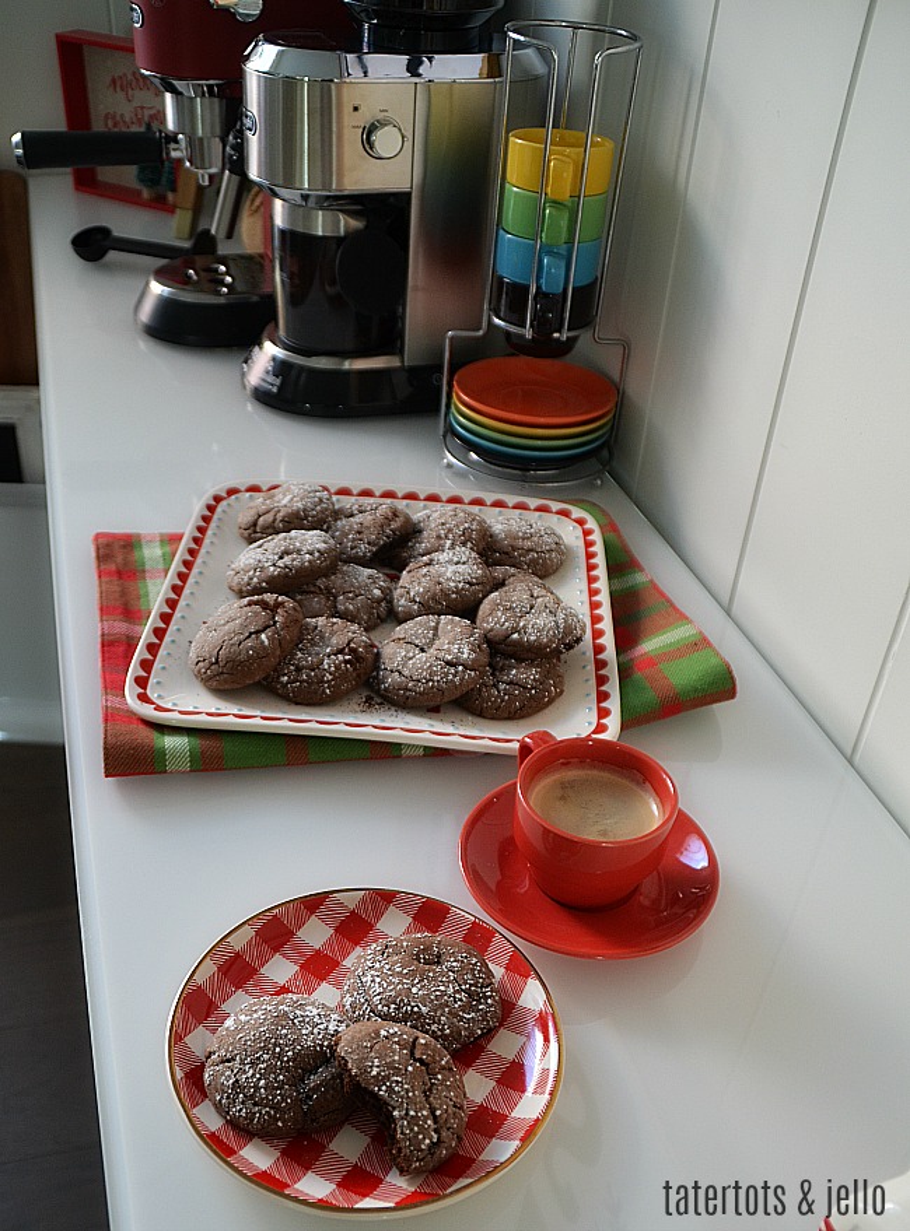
> Length of the straight line joining the red espresso cup at pixel (591, 817) and the red round saucer at pixel (588, 928) in centimeters?
roughly 4.9 centimetres
> Estimate the camera's range to the spot at pixel (220, 2). (Unit: centimeters)
roughly 116.7 centimetres
> Which of these is closer to the viewer: the red and green plaid towel or the gold rimmed plate at pixel (360, 1143)?
the gold rimmed plate
> How far does the camera sit from the red espresso cup at pixel (591, 817) in centimeters?
roughly 76.6 centimetres
> Where along the depth axis is the red round saucer at pixel (588, 928), counting from the camera in centimeters?
roughly 76.2 centimetres
